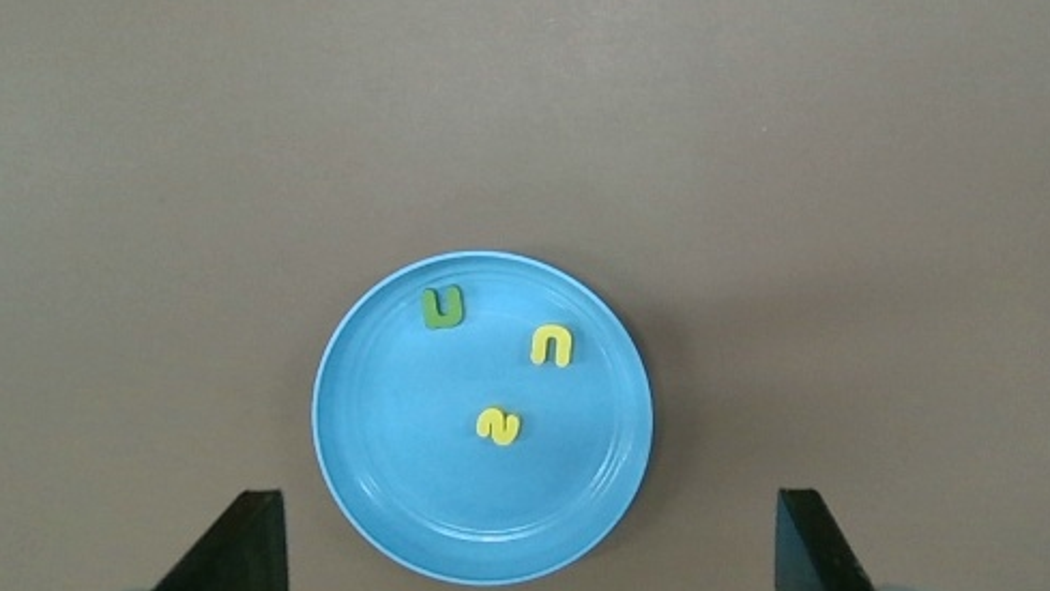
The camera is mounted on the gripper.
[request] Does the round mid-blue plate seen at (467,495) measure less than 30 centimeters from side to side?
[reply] Yep
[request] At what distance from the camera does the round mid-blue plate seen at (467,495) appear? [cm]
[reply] 49.9
